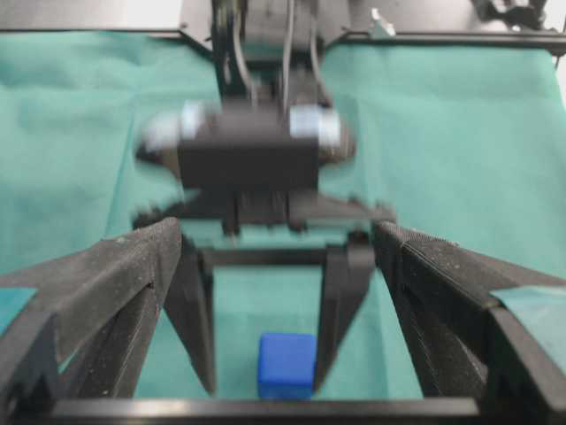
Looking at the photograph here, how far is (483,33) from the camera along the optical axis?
2.195 ft

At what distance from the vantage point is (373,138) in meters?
0.574

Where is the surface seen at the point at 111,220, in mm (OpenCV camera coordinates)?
(-146, 11, 508)

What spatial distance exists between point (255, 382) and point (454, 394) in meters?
0.318

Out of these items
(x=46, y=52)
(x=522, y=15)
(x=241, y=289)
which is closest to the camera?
(x=241, y=289)

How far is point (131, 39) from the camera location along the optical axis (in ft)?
2.141

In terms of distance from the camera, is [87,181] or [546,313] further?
[87,181]

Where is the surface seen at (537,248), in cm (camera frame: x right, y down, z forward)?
(23.4, 3.5, 49.8)

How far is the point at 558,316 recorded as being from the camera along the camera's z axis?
9.1cm

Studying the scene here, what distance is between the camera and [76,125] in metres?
0.579

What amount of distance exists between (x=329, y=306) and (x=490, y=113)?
42.3 cm

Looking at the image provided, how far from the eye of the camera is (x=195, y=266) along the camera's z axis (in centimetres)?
25.3

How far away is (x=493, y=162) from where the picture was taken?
1.833 feet

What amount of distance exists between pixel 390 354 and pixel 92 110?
38.9 centimetres

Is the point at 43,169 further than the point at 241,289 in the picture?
Yes

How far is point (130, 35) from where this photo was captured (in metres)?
0.655

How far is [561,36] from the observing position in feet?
2.194

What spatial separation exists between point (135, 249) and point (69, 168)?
0.450 meters

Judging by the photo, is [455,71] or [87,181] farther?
[455,71]

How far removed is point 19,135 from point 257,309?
1.018 feet

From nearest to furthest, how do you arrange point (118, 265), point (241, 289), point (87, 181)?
1. point (118, 265)
2. point (241, 289)
3. point (87, 181)

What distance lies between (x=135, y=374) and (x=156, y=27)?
23.61 inches

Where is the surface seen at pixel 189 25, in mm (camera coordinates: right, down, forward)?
(-96, -212, 648)
